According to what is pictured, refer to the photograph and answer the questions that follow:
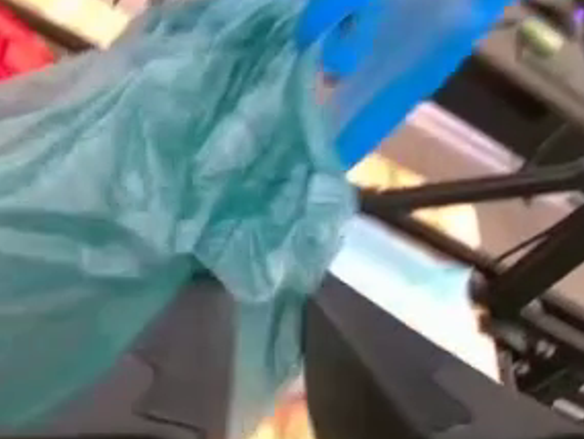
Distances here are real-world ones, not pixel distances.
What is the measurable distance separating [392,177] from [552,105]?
25.2 cm

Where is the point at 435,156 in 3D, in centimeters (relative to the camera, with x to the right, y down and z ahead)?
(54.1, -24.3, 262.0)

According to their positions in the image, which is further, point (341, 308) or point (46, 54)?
point (46, 54)

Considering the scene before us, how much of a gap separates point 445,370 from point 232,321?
2.7cm

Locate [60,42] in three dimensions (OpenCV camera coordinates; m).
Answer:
(-0.247, -0.189, 0.678)

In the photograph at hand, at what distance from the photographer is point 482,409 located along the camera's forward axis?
0.065 meters

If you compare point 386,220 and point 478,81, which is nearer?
point 386,220

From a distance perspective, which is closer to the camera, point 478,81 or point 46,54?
point 46,54

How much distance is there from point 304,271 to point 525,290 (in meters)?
0.700

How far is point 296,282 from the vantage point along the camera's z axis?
0.364 ft

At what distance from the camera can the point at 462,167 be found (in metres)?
2.690

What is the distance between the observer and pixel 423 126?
8.992 ft

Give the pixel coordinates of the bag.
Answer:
(66,197)

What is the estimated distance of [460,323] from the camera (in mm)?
710

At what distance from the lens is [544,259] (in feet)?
2.394

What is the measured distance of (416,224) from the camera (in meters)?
0.776

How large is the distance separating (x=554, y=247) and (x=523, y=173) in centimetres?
9.5

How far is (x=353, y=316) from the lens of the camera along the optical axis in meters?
0.086
